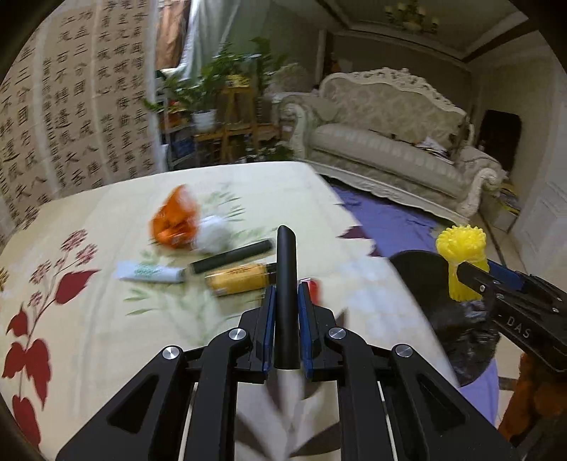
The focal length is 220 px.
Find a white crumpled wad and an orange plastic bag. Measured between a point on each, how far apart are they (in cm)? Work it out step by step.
White crumpled wad: pixel (213, 231), depth ≈ 22.0 cm
Orange plastic bag: pixel (173, 222), depth ≈ 20.9 cm
Gap across the image ≈ 4.5 cm
Depth gap = 22.0 - 20.9 = 1.1 cm
Straight-line distance = sqrt(gap across the image^2 + depth gap^2) = sqrt(4.5^2 + 1.1^2) = 4.6 cm
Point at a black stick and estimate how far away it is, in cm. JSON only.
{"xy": [286, 283], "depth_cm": 12.2}
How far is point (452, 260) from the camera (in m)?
0.153
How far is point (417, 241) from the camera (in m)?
1.263
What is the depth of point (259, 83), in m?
1.163
